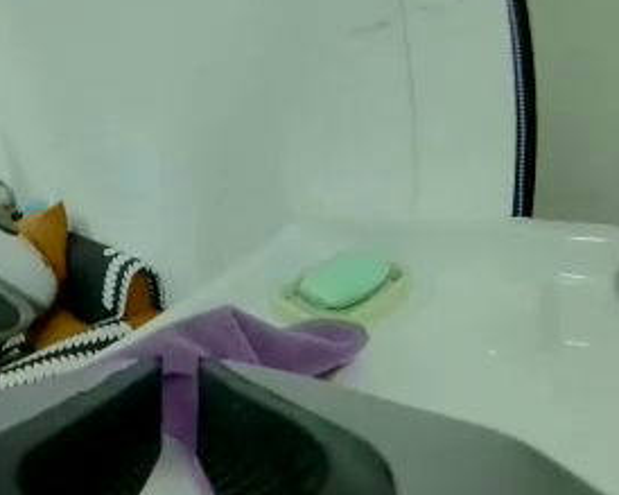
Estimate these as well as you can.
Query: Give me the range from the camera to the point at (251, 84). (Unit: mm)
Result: 403mm
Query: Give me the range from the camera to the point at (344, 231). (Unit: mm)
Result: 405mm
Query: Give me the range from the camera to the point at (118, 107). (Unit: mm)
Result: 556mm
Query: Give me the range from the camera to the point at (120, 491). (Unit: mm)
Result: 77mm
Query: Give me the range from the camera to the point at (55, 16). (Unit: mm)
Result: 548mm
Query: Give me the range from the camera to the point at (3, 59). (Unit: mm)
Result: 797mm
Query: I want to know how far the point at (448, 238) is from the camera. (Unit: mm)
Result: 353mm
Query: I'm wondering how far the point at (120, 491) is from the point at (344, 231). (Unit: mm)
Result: 350mm
